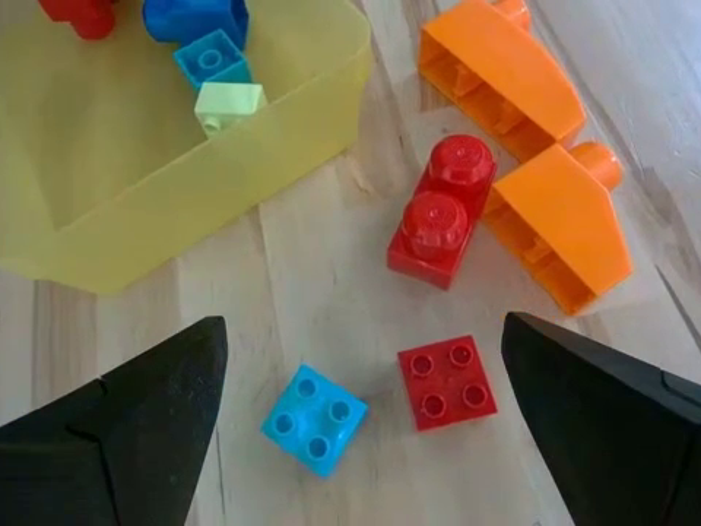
In the wrist camera, up or down from the end effector centerline, how far is the small blue brick near (314, 420)?
A: 7 cm down
B: 7 cm up

A

Which way is the red double brick near (438, 212) from the gripper, left or right?
A: left
B: right

B

sideways + vertical offset from gripper axis to the red square brick near (447, 383)
A: 4 cm left, then 6 cm up
B: 4 cm right, then 6 cm down
C: 4 cm left, then 6 cm down
D: 4 cm right, then 6 cm up

B

How far forward must the end effector still travel before its fingertips draw level with the red double brick near (438, 212)?
A: 9 cm
B: 24 cm
C: 15 cm

A

Does the TCP fall short of the red square brick near (447, 383) after 9 cm along its heading?
A: Yes
B: No

B

